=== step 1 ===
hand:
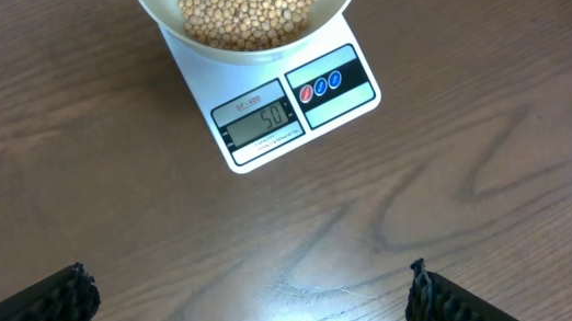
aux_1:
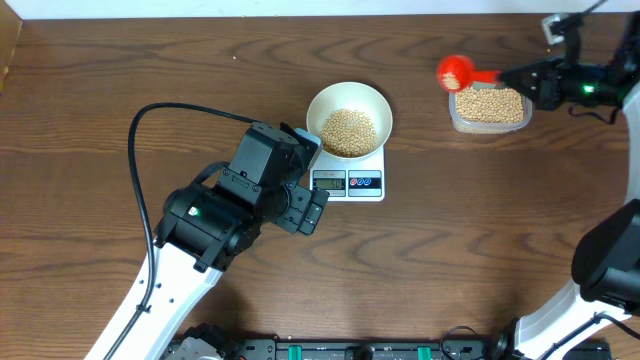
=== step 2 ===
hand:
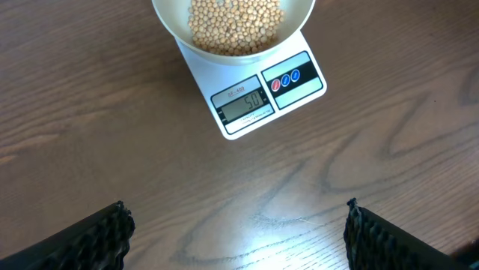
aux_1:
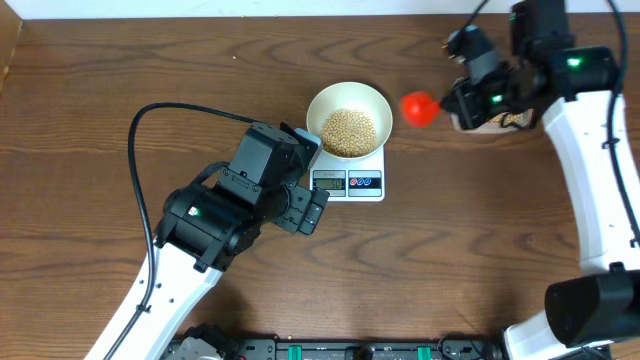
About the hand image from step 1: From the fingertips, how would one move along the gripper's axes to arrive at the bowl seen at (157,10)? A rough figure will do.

You'd move 70 mm to the left, 61 mm up and 205 mm forward.

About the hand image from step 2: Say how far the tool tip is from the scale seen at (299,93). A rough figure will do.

Estimated at 251 mm.

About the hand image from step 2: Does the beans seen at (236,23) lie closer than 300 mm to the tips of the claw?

yes

